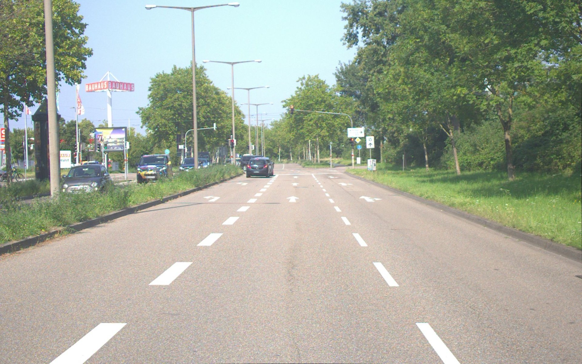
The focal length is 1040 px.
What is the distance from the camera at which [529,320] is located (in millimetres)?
10380

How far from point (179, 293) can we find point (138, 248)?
20.6 ft

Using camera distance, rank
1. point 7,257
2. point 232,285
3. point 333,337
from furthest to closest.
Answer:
point 7,257 > point 232,285 > point 333,337

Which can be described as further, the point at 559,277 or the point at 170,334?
the point at 559,277

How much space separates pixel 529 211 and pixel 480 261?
30.1 feet

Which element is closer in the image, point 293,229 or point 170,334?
point 170,334

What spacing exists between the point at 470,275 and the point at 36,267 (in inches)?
245

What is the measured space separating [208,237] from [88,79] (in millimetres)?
33204

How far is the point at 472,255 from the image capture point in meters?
17.6

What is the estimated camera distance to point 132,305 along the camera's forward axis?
11.4 meters

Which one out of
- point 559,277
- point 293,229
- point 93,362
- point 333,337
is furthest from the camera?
point 293,229

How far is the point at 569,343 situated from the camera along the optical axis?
9.00 m

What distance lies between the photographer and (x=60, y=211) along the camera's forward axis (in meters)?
21.1

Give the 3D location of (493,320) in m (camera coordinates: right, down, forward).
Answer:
(2.03, 1.40, 10.32)

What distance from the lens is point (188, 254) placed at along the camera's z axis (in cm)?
1734

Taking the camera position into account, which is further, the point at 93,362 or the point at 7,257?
the point at 7,257

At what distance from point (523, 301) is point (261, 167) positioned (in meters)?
66.5

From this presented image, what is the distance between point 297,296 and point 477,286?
2.43 metres

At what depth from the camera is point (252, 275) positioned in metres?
14.4

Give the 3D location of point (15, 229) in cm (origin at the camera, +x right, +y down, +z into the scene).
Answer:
(-491, 91, 1864)

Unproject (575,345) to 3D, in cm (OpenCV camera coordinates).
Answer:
(248, 143, 900)

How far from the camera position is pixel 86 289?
12567 mm

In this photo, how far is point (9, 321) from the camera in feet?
33.3
